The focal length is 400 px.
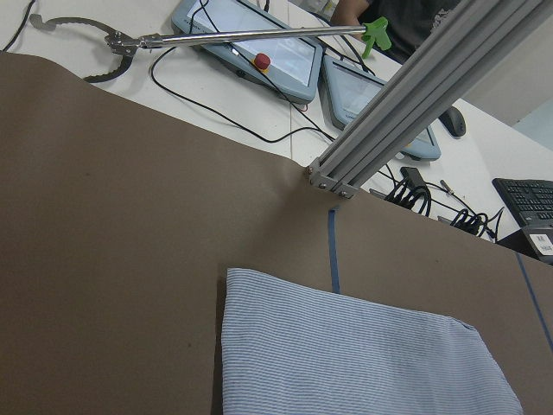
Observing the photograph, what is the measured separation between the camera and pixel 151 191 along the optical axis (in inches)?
15.70

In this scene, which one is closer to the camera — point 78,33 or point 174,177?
point 174,177

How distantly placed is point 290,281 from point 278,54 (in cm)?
54.5

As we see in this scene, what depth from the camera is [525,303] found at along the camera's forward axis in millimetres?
627

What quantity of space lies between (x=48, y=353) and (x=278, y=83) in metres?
0.602

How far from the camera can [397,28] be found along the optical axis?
4.437 ft

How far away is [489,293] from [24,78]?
0.649 meters

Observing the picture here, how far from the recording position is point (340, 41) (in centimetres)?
103.5

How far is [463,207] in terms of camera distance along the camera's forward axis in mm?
891

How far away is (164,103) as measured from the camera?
0.623m

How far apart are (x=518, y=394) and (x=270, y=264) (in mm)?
369

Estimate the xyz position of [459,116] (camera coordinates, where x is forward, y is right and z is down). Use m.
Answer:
(1.086, 0.493, -0.253)

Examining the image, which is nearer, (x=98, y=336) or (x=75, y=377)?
(x=75, y=377)

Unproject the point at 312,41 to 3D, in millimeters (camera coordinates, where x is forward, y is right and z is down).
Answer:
(901, 79, -379)

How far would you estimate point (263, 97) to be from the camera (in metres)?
0.759

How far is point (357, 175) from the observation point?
509 mm

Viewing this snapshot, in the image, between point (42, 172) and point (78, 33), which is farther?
point (78, 33)

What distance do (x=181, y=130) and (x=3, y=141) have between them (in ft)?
0.573

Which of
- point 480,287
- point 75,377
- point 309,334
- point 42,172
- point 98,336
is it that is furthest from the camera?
point 480,287

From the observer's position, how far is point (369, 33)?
0.982 metres

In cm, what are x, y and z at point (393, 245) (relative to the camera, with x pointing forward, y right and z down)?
(54.2, 15.7, 4.8)

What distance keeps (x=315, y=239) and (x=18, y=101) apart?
0.336 m

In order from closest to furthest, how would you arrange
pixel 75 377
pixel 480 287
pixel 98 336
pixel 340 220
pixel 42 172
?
pixel 75 377
pixel 98 336
pixel 42 172
pixel 340 220
pixel 480 287
